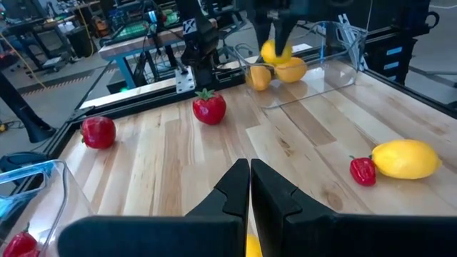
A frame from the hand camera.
**Scanning the picture left to right like English text, which would you reach first, the tomato near column 208, row 104 or the yellow lemon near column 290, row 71?**
the tomato

**To slide the yellow lemon horizontally in the image until it touches the tomato near column 208, row 104, which way does the yellow lemon move, right or left?**
left

